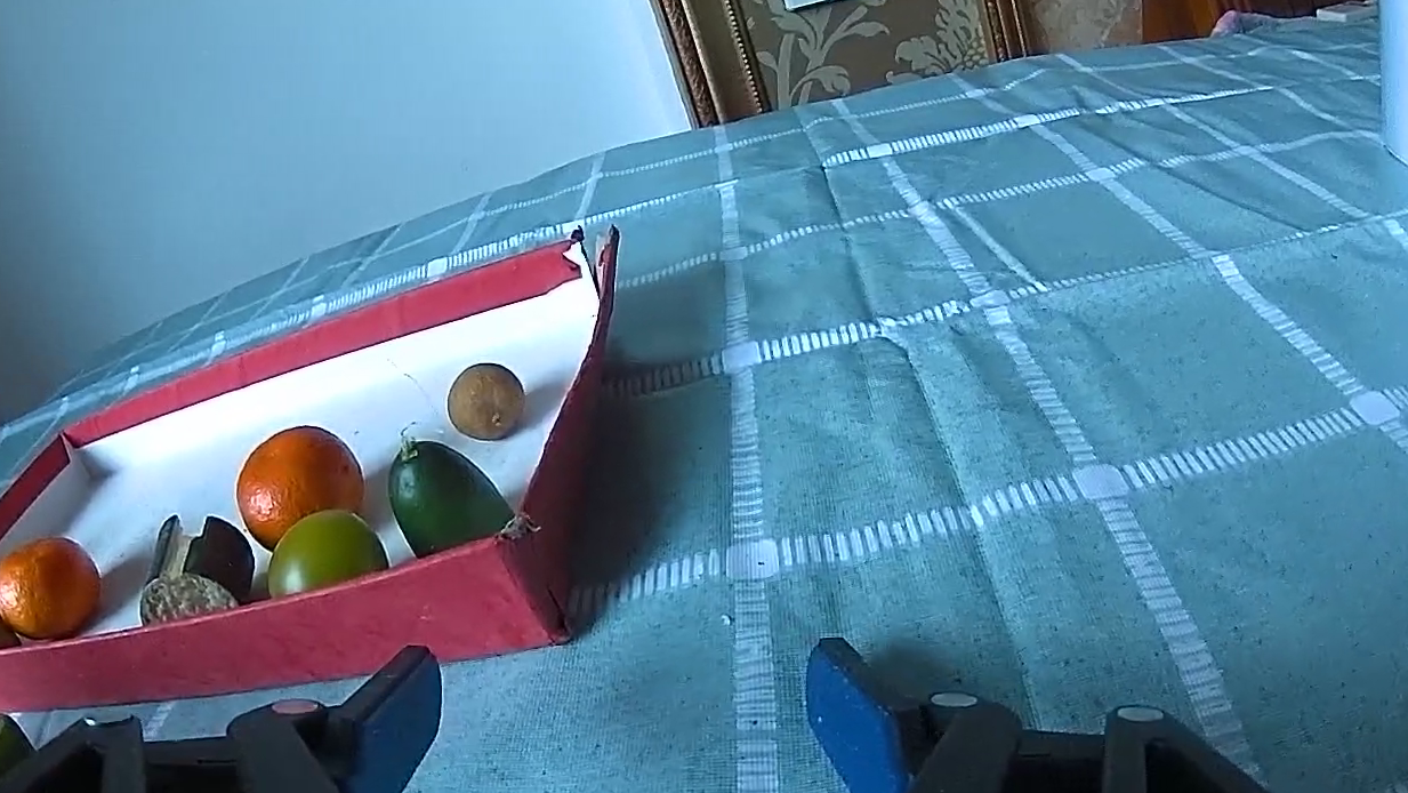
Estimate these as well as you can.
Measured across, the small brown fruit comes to 1.1 in.
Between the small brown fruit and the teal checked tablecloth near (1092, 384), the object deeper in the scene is the small brown fruit.
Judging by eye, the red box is 8.2 in from the camera.
